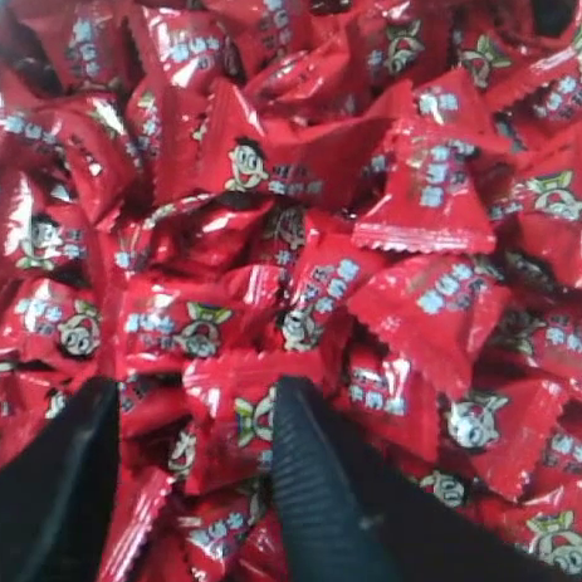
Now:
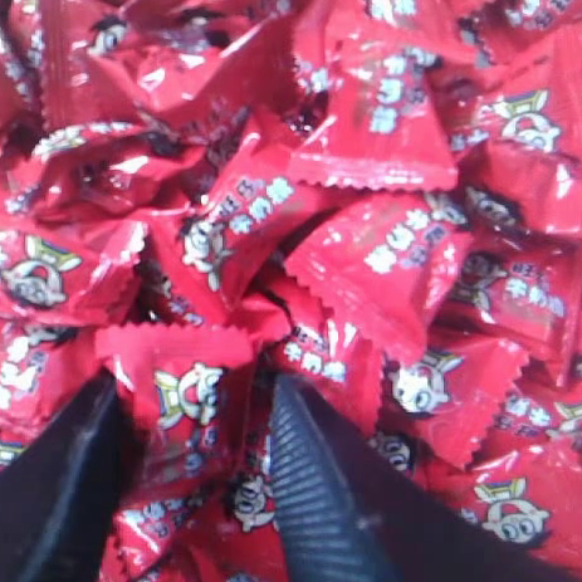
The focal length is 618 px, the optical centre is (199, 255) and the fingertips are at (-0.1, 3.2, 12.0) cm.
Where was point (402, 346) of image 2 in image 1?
[449, 379]
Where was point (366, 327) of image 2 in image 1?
[417, 361]
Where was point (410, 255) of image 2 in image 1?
[455, 300]
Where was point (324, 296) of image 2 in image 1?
[381, 332]
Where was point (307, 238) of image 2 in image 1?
[367, 283]
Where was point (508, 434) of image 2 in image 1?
[555, 471]
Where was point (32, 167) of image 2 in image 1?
[146, 224]
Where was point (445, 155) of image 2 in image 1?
[485, 224]
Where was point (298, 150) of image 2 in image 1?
[360, 222]
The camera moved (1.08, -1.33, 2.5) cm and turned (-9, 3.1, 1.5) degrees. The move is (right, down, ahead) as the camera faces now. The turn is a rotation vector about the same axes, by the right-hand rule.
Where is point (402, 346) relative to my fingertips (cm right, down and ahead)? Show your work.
Match in image 1: (449, 379)
Lens distortion: small
Without the rotation = (449, 379) rotated by (9, -3.1, -1.5) degrees = (409, 273)
Shift in y = 273 − 346 = -73 px
Pixels from centre = 273 − 255 = 18 px
Depth = (focal length × move down − pixels from centre × move ahead) ÷ shift = (618 × (-1.33) − 18 × 2.5) ÷ (-73) = (-821.94 − 45) ÷ (-73) = -866.94 ÷ (-73) = 11.9 cm
Right of the camera = (x − centre x) × depth ÷ focal length = (402 − 199) × 11.9 ÷ 618 = 3.9 cm
Down from the camera = (y − centre y) × depth ÷ focal length = (346 − 255) × 11.9 ÷ 618 = 1.8 cm
Offset = (right, down, depth) − fingertips = (3.9, 1.8, 11.9) − (-0.1, 3.2, 12.0) = (4.0, -1.4, -0.1) cm
Between the fingers? maybe
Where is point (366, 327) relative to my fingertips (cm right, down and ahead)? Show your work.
Match in image 1: (417, 361)
Lens distortion: small
Without the rotation = (417, 361) rotated by (9, -3.1, -1.5) degrees = (379, 257)
Shift in y = 257 − 327 = -70 px
Pixels from centre = 257 − 255 = 2 px
Depth = (focal length × move down − pixels from centre × move ahead) ÷ shift = (618 × (-1.33) − 2 × 2.5) ÷ (-70) = (-821.94 − 5) ÷ (-70) = -826.94 ÷ (-70) = 11.8 cm
Right of the camera = (x − centre x) × depth ÷ focal length = (366 − 199) × 11.8 ÷ 618 = 3.2 cm
Down from the camera = (y − centre y) × depth ÷ focal length = (327 − 255) × 11.8 ÷ 618 = 1.4 cm
Offset = (right, down, depth) − fingertips = (3.2, 1.4, 11.8) − (-0.1, 3.2, 12.0) = (3.3, -1.8, -0.2) cm
Between the fingers? no
